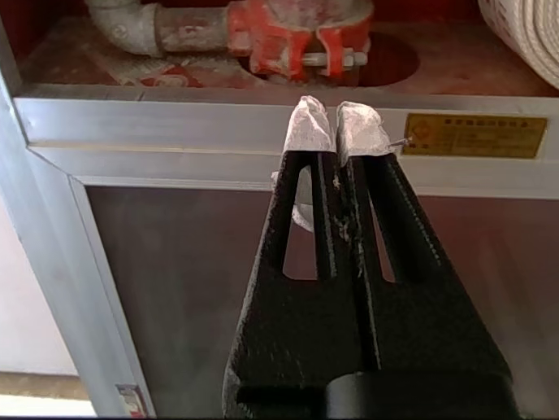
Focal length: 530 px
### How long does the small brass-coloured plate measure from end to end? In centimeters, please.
9 cm

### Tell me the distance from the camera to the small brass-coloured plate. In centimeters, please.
35 cm

